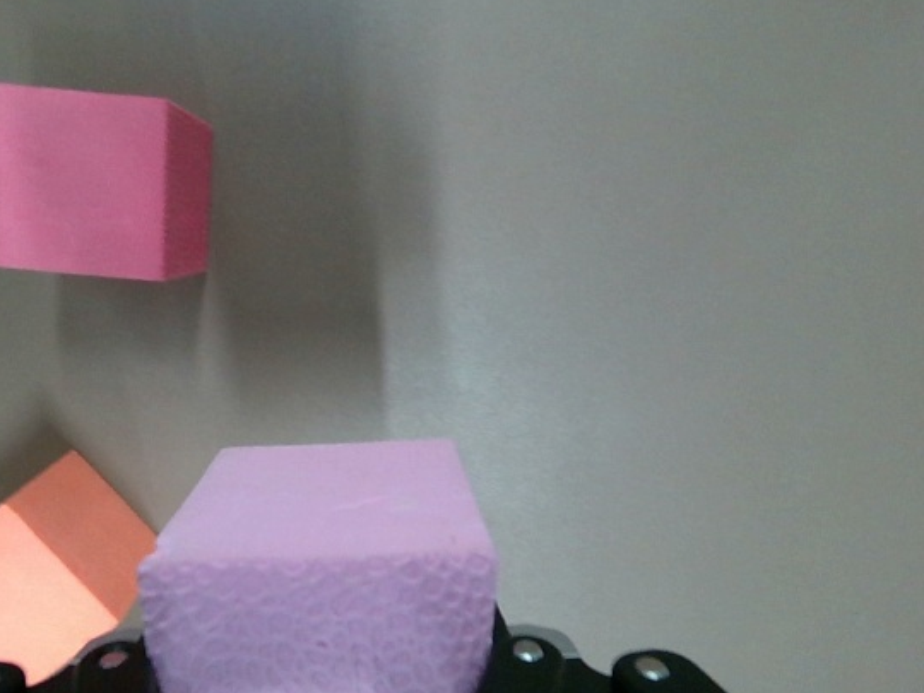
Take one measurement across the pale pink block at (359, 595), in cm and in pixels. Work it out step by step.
Real size ≈ 6.1 cm
Opposite edges: (141, 595), (495, 595)
Size in pixels = 495 - 141 = 354 px
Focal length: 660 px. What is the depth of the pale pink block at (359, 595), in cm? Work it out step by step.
Depth = focal length × real size / size in pixels = 660 × 6.1 / 354 = 11.4 cm
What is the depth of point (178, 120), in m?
0.229
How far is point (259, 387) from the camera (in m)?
0.289
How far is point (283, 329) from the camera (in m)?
0.285
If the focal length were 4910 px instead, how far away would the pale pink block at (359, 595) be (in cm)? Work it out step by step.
Depth = focal length × real size / size in pixels = 4910 × 6.1 / 354 = 84.6 cm
